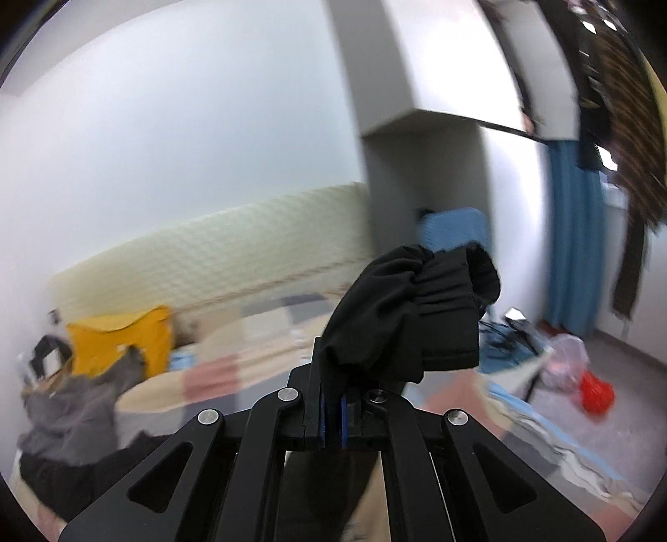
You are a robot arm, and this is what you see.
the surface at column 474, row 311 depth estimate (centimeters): 8
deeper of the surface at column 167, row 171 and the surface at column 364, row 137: surface at column 364, row 137
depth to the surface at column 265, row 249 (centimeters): 105
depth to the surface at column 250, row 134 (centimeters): 99
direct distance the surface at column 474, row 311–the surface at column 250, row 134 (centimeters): 120
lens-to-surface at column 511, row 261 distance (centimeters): 102
